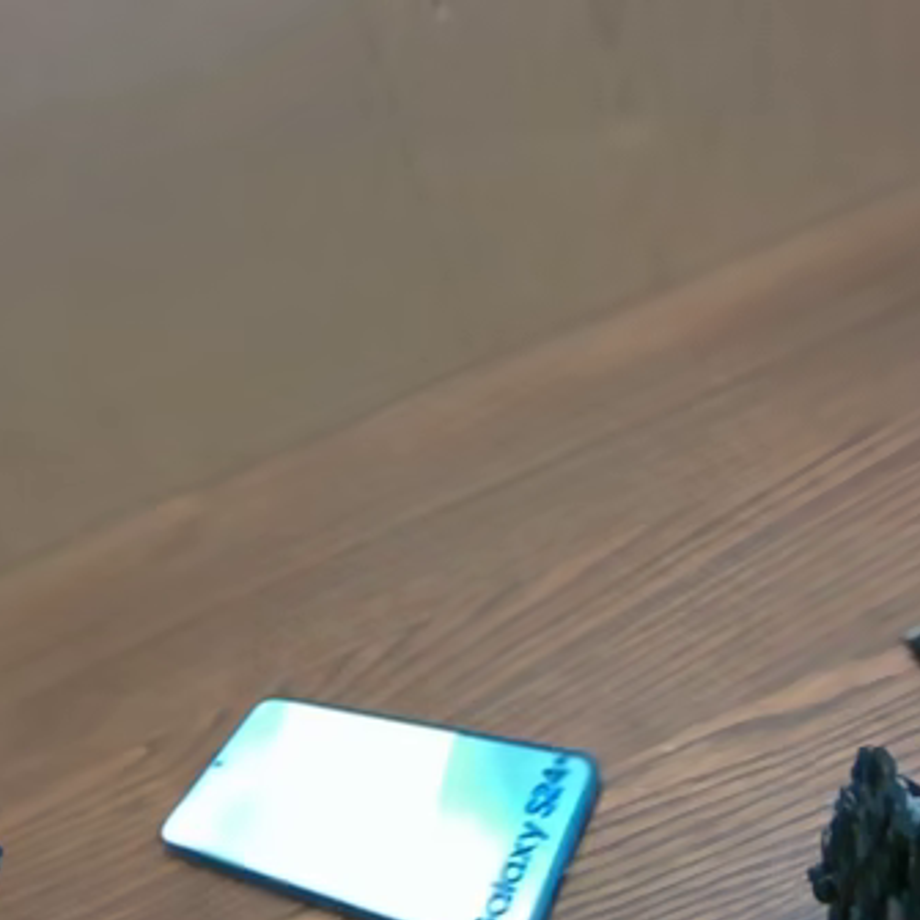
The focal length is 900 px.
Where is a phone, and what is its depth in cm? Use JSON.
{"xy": [399, 819], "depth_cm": 30.4}
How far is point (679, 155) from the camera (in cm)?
61.2
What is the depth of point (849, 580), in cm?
34.0
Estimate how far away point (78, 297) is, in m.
0.57
